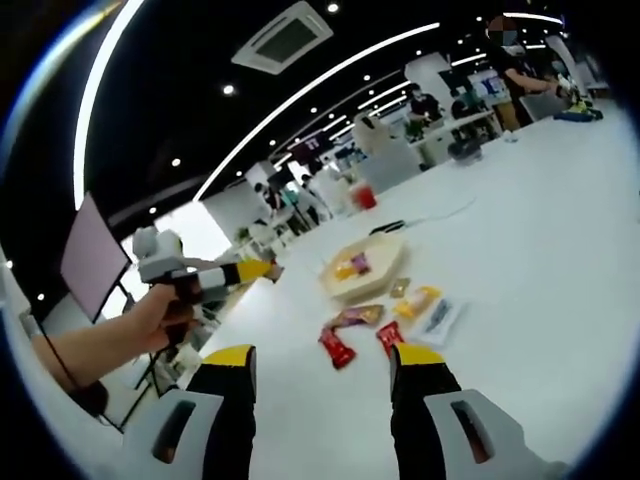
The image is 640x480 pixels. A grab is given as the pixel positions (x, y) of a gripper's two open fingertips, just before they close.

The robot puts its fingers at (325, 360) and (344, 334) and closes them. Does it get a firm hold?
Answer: Yes

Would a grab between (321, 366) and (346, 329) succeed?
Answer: Yes

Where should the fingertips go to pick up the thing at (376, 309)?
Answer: [[320, 350], [343, 332]]

